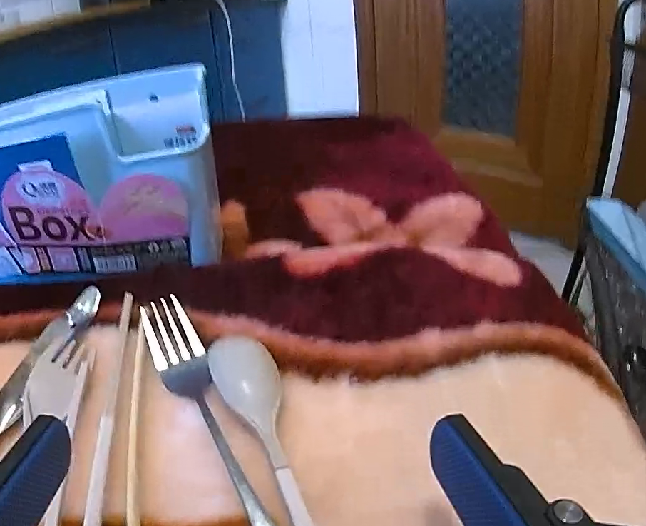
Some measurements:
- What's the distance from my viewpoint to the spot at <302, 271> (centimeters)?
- 24 centimetres
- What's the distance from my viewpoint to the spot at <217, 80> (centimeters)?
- 120 centimetres
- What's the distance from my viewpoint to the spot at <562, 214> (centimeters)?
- 134 centimetres
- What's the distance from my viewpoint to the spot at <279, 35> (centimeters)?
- 143 centimetres
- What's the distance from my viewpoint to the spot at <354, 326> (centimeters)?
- 21 centimetres
